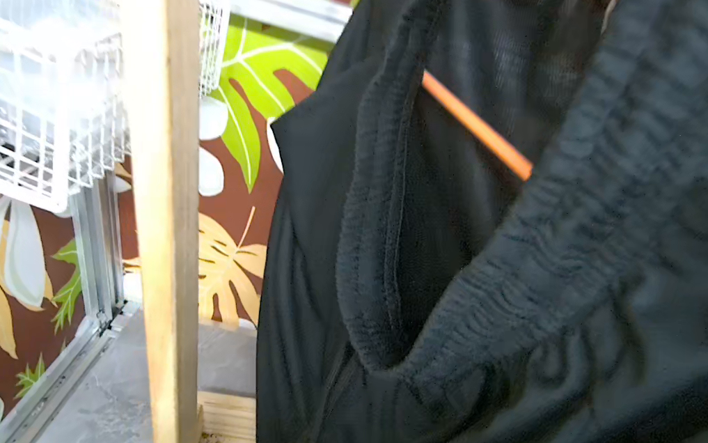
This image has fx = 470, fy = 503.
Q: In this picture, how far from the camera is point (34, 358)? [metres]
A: It's roughly 0.555m from the lens.
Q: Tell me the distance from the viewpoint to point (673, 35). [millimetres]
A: About 132mm from the camera.
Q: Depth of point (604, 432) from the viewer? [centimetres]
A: That's 15.8cm.
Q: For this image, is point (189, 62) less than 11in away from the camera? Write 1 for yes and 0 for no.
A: 1
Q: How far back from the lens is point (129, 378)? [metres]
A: That's 0.550m.
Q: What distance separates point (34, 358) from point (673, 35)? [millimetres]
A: approx 657mm
